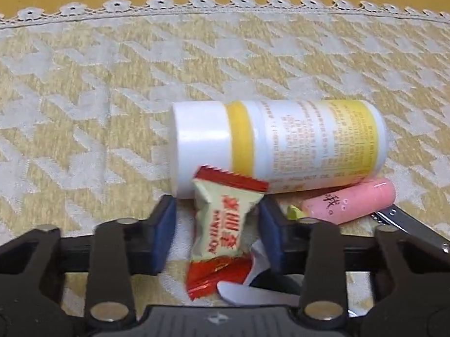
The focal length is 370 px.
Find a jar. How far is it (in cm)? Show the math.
Pixel: (306, 145)
Edges: (276, 101), (280, 191)
Apparent size = √((280 - 276)² + (191 - 101)²) = 90 px
Real size ≈ 4.2 cm
Depth = focal length · real size / apparent size = 370 · 4.2 / 90 = 17.3 cm
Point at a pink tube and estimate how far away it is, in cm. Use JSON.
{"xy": [341, 206], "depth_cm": 16.8}
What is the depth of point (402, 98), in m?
0.260
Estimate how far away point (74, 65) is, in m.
0.224
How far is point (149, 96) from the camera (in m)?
0.218
